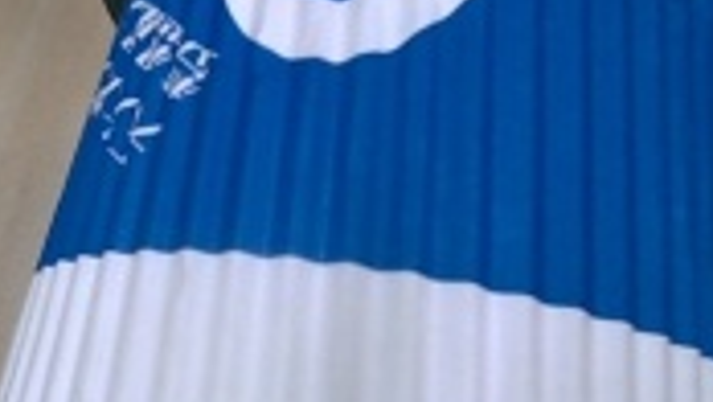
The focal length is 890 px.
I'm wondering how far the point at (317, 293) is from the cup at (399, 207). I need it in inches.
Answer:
0.3 inches
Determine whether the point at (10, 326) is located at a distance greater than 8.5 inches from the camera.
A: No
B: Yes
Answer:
A: No
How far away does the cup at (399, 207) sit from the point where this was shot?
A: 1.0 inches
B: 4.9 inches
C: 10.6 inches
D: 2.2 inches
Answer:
D: 2.2 inches
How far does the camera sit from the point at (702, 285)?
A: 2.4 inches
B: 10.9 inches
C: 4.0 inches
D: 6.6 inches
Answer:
A: 2.4 inches
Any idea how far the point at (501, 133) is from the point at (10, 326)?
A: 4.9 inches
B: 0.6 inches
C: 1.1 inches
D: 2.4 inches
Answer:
A: 4.9 inches
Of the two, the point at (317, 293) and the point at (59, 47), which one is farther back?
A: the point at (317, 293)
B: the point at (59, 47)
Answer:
B: the point at (59, 47)
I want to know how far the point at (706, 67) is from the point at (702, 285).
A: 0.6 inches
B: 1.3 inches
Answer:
A: 0.6 inches
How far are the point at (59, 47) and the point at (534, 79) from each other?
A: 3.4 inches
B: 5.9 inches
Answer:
B: 5.9 inches
